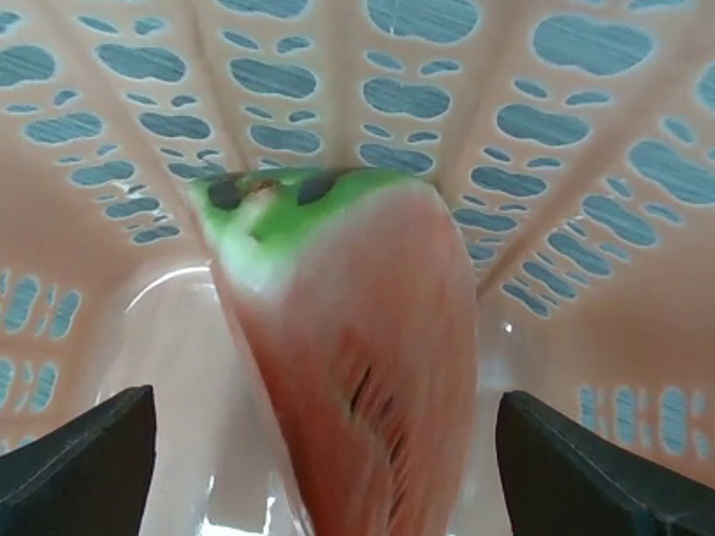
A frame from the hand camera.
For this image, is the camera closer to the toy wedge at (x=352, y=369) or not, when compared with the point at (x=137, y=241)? yes
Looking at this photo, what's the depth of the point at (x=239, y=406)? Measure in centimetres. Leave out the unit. 22.1
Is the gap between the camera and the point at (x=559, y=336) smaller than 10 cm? no
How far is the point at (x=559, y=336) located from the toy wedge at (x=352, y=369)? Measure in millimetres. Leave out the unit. 108
